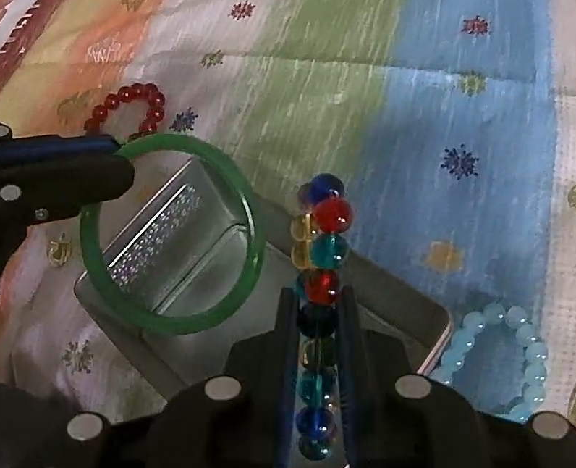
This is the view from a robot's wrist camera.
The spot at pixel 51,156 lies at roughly 14 cm from the camera.
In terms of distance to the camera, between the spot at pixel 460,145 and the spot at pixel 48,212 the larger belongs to the spot at pixel 460,145.
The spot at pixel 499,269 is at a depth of 22 cm.
